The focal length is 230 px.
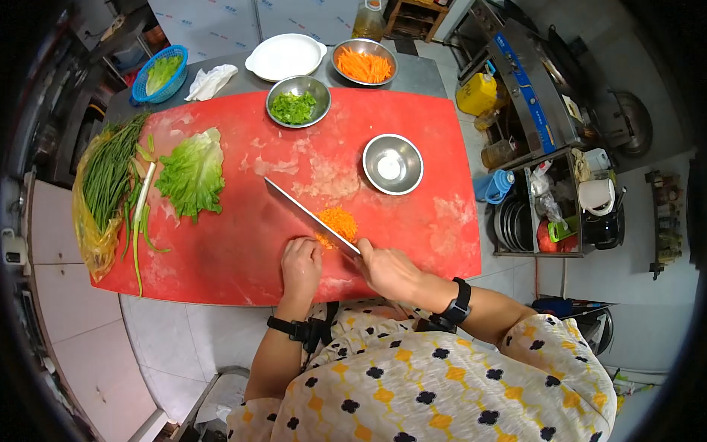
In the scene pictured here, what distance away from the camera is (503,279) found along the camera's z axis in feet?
4.729

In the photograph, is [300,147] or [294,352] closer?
[294,352]

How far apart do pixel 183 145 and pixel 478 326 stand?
67.4 centimetres

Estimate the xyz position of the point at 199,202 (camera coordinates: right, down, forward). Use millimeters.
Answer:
(-327, -36, 412)

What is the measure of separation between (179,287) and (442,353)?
0.540 m

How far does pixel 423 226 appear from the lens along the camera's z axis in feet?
1.697

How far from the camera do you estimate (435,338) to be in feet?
0.772

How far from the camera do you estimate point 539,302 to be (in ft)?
4.991

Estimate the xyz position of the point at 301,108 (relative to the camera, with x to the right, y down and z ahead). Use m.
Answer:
(-0.118, -0.252, 0.468)

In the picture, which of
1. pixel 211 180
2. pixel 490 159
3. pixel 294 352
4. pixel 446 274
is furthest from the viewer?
pixel 490 159

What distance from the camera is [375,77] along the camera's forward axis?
1.698 feet

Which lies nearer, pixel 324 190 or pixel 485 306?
pixel 485 306

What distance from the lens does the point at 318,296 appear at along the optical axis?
1.518 ft

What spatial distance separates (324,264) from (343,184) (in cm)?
17.5

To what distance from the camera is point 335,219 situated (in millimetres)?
469

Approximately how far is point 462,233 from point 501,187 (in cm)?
90.2

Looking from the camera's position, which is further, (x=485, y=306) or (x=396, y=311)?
(x=396, y=311)

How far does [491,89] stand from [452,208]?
1277mm

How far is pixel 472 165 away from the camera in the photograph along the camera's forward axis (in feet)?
4.984

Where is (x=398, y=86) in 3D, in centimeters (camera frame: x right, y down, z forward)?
(12.8, -38.4, 57.1)

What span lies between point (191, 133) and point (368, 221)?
487 mm

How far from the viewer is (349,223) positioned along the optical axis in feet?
1.568

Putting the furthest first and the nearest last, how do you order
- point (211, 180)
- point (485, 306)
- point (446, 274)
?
point (446, 274) → point (211, 180) → point (485, 306)
